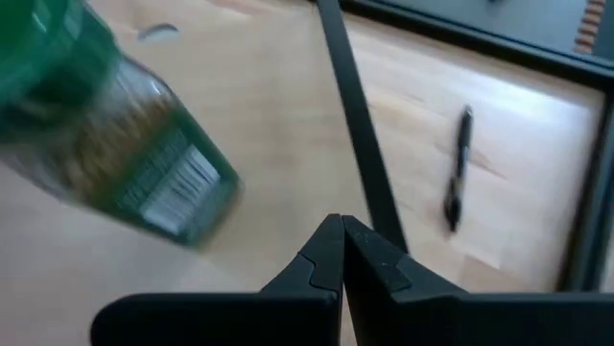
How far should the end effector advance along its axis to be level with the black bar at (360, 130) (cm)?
Roughly 23.7 cm.
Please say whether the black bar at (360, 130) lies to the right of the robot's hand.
Yes
